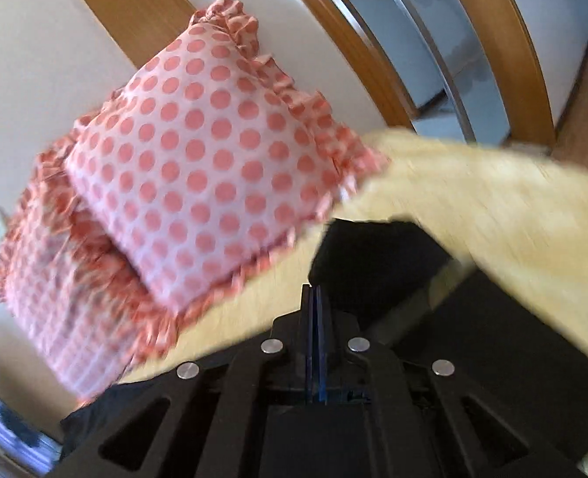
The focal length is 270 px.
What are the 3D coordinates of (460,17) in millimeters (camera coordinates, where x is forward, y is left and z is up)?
(756, -764, 1038)

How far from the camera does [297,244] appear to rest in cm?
34.6

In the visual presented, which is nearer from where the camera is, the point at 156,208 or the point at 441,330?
the point at 441,330

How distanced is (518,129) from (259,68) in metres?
1.44

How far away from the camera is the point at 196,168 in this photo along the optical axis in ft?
1.04

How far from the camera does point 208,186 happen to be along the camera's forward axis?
1.062 feet

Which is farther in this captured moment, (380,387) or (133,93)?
(133,93)

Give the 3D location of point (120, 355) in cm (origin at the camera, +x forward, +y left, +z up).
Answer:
(40.5, 33.6, -22.6)

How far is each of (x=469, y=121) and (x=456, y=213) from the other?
1.14m

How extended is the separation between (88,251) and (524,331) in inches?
23.60

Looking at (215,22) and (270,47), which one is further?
(270,47)

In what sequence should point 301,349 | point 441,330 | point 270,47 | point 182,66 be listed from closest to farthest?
point 301,349 → point 441,330 → point 182,66 → point 270,47

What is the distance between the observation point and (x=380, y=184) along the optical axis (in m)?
0.31

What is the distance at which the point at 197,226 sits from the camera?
33.8cm

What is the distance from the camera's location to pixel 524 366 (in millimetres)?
99

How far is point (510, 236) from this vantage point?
0.16 meters

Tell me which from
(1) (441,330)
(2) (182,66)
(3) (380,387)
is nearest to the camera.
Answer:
(3) (380,387)

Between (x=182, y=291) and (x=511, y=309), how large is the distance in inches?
15.69

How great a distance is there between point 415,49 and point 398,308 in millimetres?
2175

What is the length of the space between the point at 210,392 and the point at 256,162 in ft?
0.96

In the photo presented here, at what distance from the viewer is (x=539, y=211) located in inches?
5.78

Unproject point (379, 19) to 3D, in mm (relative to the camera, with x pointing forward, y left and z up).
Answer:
(1468, -613, 1651)

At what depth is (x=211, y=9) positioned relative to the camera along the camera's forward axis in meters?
0.32
